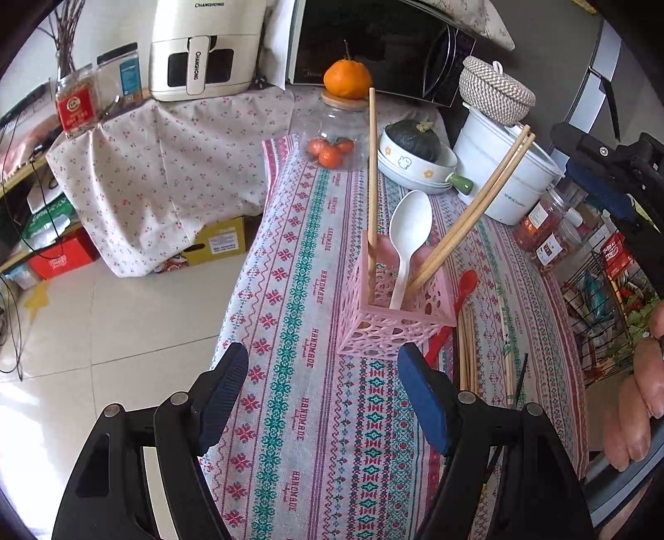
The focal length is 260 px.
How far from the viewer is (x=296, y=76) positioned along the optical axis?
0.366 meters

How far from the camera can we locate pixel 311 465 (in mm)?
183

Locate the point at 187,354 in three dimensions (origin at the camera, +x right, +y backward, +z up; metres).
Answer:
(-0.317, -0.511, -0.171)

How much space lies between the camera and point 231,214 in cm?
55.8

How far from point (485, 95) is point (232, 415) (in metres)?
0.636

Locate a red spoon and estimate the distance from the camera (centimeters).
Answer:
(465, 286), 32.5 centimeters

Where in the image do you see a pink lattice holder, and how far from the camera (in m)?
(394, 324), 0.186 m

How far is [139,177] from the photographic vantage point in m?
0.401

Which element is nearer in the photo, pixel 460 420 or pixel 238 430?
pixel 460 420

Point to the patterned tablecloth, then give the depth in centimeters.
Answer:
(299, 374), 23.1 centimeters

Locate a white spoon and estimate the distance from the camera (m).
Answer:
(408, 232), 0.200 m

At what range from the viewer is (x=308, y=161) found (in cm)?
42.9

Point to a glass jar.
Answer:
(336, 137)

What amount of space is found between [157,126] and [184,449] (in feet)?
1.793

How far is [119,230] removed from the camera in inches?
15.93

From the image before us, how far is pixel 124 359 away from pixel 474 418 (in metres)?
0.686

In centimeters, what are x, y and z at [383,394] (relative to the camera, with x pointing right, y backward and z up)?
(5.9, -23.2, -11.4)

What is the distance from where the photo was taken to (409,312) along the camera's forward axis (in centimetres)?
17.1

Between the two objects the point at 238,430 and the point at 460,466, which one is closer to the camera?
the point at 460,466

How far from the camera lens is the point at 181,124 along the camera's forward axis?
0.376 meters

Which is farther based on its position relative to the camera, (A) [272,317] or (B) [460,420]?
(A) [272,317]

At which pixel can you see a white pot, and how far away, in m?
(510,187), 0.360 m

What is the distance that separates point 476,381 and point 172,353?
0.596 m
